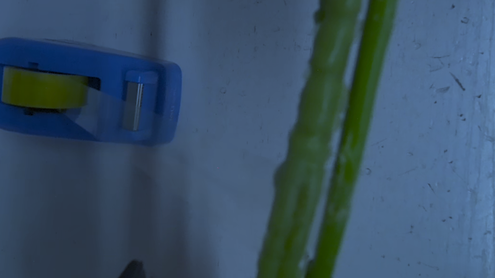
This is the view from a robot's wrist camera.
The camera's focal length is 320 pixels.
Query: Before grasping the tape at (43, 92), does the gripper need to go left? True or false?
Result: true
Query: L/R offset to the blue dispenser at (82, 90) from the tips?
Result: left: 8.3 cm
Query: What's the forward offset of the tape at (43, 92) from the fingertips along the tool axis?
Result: 9.7 cm
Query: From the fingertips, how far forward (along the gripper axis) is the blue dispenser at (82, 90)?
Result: 11.0 cm
